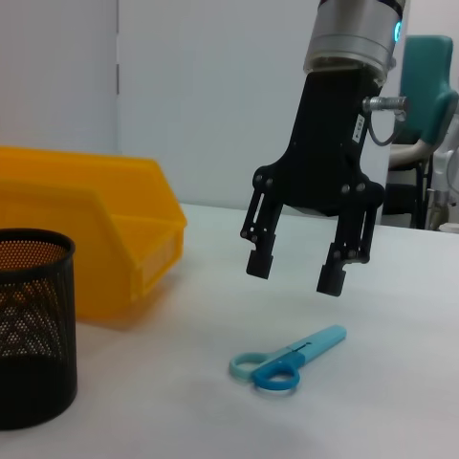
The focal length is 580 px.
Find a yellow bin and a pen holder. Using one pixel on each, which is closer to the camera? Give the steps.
Yellow bin: pixel (117, 203), depth ≈ 58.9 cm
Pen holder: pixel (6, 277), depth ≈ 32.4 cm
Compare the depths: 32.4 < 58.9
Closer: pen holder
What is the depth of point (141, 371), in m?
0.423
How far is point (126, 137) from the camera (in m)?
0.907
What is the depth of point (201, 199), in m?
0.895
